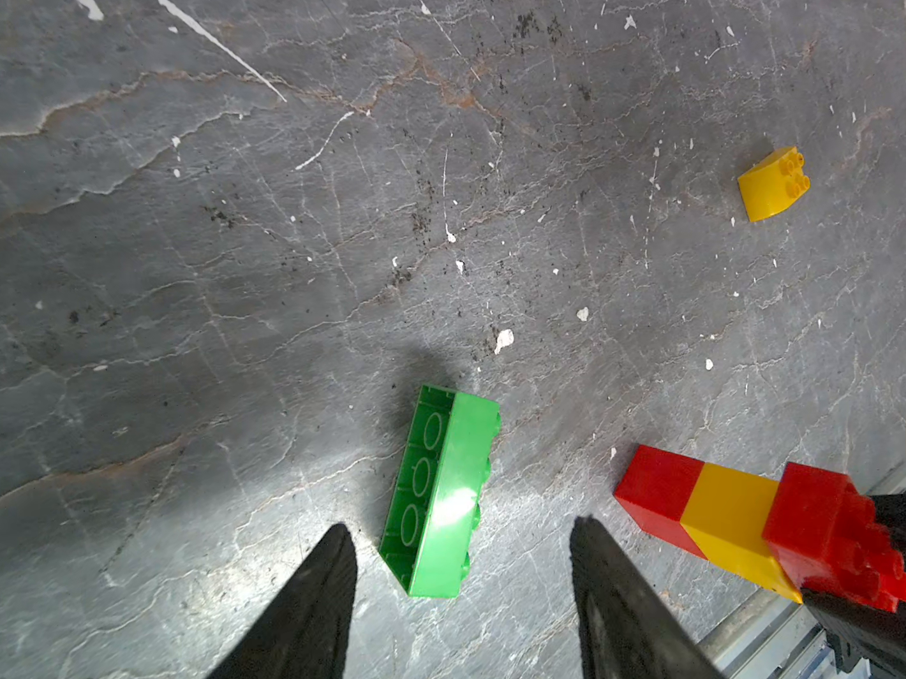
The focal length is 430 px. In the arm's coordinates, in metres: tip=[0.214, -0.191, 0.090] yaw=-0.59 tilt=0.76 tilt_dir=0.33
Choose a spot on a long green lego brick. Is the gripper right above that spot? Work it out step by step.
Long green lego brick: pixel (442, 495)
Spot straight below the gripper: (363, 474)
Gap right in the image ≈ 0.018 m
Gap up in the image ≈ -0.001 m
Image right, in the arm's axes = (cos(yaw), sin(yaw)) = (cos(-0.59), sin(-0.59)) = (0.831, -0.556)
Image up, in the arm's axes = (-sin(yaw), cos(yaw)) = (0.556, 0.831)
Move = gap right × image right + gap up × image up = 0.018 × (0.831, -0.556) + (-0.001) × (0.556, 0.831) = (0.014, -0.011) m
New position = tip + move = (0.214, -0.191) + (0.014, -0.011) = (0.228, -0.202) m
Distance to move = √(0.014² + (-0.011)²) = 0.018 m
Lined up (within 0.02 m)? 0.018 < 0.02, so yes
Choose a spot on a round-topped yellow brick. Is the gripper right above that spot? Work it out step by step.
Round-topped yellow brick: pixel (771, 185)
Spot straight below the gripper: (363, 474)
Gap right in the image ≈ 0.271 m
Gap up in the image ≈ 0.150 m
Image right, in the arm's axes = (cos(yaw), sin(yaw)) = (cos(-0.59), sin(-0.59)) = (0.831, -0.556)
Image up, in the arm's axes = (-sin(yaw), cos(yaw)) = (0.556, 0.831)
Move = gap right × image right + gap up × image up = 0.271 × (0.831, -0.556) + 0.150 × (0.556, 0.831) = (0.309, -0.026) m
New position = tip + move = (0.214, -0.191) + (0.309, -0.026) = (0.523, -0.217) m
Distance to move = √(0.309² + (-0.026)²) = 0.310 m
Lined up (within 0.02 m)? 0.310 ≥ 0.02, so no
